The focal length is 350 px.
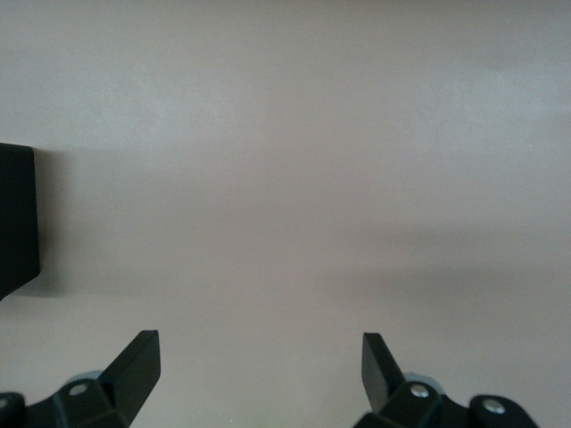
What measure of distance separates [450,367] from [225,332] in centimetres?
40.0

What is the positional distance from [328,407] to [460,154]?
0.492 meters

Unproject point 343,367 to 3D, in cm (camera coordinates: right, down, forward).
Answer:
(9.7, 26.9, 60.6)

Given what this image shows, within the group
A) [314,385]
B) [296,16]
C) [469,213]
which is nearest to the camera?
[296,16]

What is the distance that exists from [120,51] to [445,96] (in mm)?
511

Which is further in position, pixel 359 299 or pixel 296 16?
pixel 359 299

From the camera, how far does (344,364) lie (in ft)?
1.984

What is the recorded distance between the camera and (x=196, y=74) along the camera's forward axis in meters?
0.536

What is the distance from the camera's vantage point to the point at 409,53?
0.526 meters

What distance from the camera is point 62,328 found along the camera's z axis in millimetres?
603

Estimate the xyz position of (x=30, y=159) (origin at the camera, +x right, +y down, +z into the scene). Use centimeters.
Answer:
(-41.1, -9.0, 54.7)

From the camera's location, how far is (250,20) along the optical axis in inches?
20.57

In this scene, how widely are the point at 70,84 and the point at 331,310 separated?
0.562 meters

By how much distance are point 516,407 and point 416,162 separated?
0.496m

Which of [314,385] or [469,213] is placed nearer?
[469,213]

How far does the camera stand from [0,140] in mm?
555

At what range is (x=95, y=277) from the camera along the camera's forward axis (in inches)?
23.17

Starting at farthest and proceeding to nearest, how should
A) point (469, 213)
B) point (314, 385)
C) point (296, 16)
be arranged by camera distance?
1. point (314, 385)
2. point (469, 213)
3. point (296, 16)

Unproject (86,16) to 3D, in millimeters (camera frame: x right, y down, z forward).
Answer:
(-308, -306, 525)

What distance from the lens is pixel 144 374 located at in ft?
0.440

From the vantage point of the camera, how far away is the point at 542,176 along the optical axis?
551 millimetres

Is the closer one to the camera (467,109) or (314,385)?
(467,109)

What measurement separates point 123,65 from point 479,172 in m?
0.589
